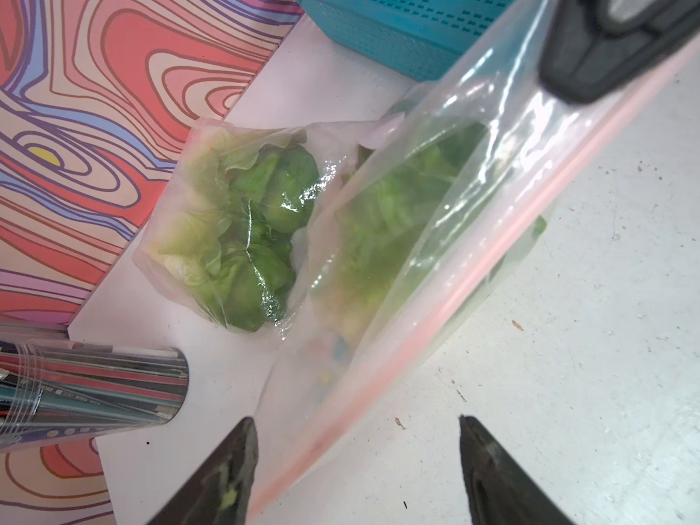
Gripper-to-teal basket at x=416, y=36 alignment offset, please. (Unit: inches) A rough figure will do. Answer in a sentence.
Aligning the claw with the teal basket at x=416, y=36 in the tool frame takes 2 inches right and 5 inches up.
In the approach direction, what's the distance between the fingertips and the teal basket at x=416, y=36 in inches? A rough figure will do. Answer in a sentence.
Depth-wise, along the approach, the teal basket at x=416, y=36 lies in front of the fingers by 9 inches.
